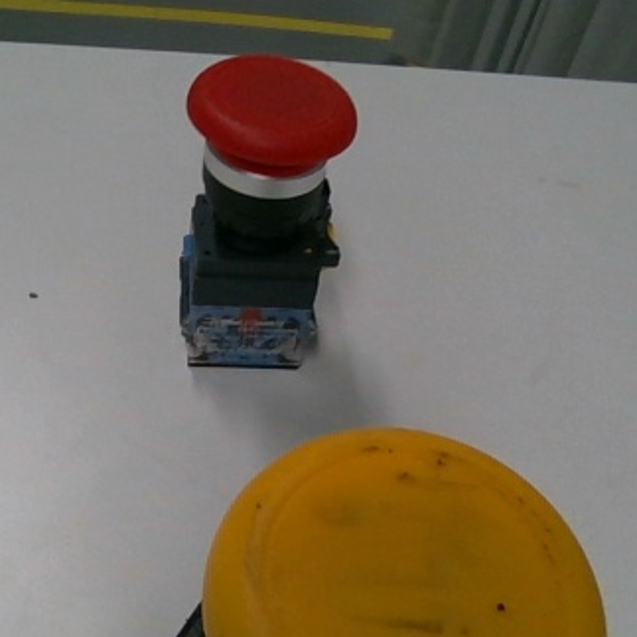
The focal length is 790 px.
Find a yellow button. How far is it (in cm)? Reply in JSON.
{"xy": [403, 606], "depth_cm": 6.8}
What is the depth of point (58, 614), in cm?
16.9
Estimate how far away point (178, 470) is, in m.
0.196
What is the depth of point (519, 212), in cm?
28.3
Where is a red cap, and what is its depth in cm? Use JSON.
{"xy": [275, 117], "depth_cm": 16.5}
